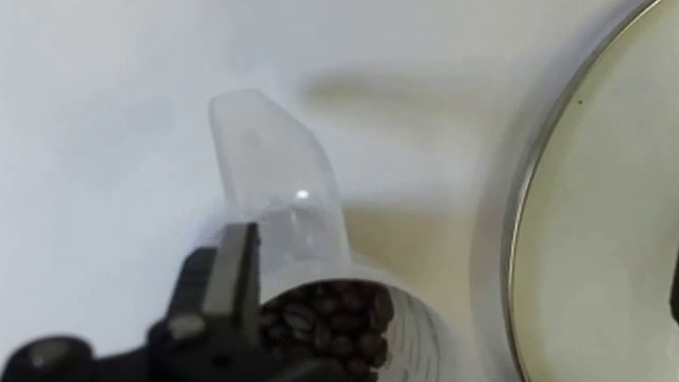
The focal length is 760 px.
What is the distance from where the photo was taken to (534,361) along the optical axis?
0.321 meters

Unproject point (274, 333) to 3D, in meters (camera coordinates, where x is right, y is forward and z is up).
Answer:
(-0.022, 0.252, -0.047)

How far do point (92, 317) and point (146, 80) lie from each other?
8.9 centimetres

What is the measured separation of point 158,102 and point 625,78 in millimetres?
179

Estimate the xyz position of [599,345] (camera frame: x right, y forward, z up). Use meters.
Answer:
(0.110, 0.329, -0.065)

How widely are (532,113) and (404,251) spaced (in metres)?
0.074

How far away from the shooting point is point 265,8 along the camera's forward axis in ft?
0.871

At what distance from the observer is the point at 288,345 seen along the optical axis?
253 mm

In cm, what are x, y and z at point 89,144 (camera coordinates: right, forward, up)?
(-8.7, 26.1, 1.6)

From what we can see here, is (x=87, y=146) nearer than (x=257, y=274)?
No

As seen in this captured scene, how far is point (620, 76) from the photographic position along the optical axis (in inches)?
11.79

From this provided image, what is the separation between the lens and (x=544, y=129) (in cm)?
29.5

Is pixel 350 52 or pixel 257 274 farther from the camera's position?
pixel 350 52

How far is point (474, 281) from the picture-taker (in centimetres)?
31.2

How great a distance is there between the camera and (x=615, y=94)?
301mm

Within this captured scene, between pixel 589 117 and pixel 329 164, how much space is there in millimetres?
104

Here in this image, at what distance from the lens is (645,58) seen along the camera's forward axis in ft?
0.987

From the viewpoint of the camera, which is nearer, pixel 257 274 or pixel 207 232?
pixel 257 274

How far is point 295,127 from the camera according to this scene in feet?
0.905
